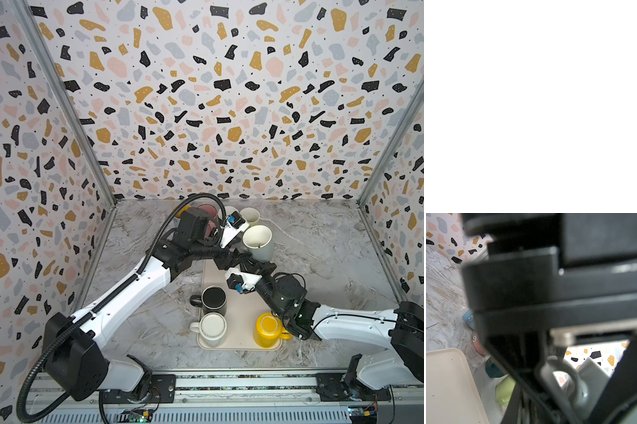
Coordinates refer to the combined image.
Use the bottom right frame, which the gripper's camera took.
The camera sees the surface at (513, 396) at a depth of 7.3 centimeters.
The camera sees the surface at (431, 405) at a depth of 22.1 centimeters.
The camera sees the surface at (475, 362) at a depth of 36.7 centimeters.
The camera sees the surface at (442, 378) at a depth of 26.0 centimeters.
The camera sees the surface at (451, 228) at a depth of 50.2 centimeters.
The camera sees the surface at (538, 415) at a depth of 6.2 centimeters.
